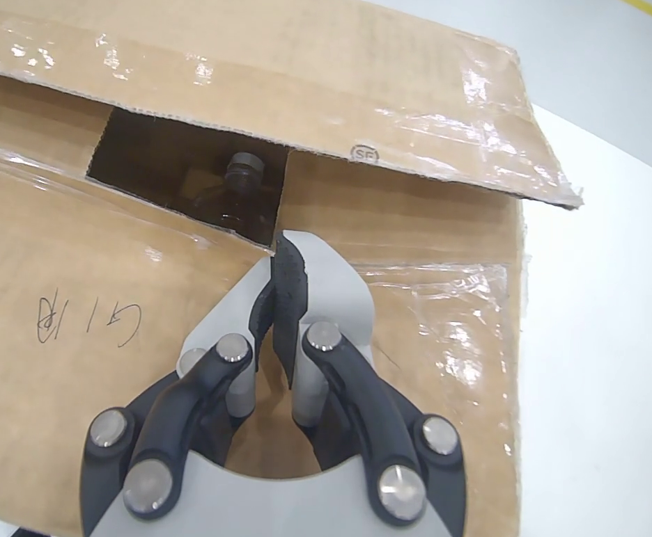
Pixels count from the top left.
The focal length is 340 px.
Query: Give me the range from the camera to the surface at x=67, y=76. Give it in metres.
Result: 0.111 m
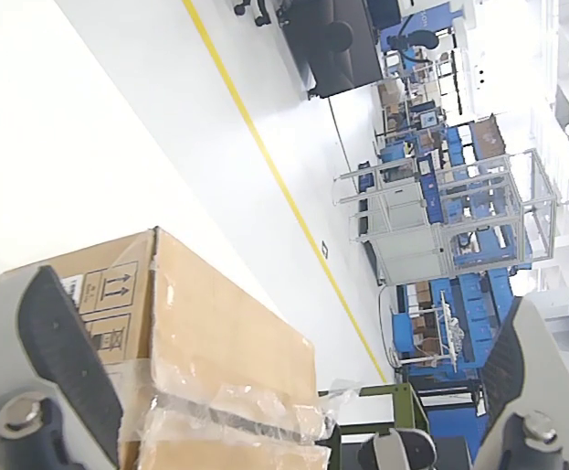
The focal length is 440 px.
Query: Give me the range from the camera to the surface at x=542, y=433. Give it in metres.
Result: 0.079 m
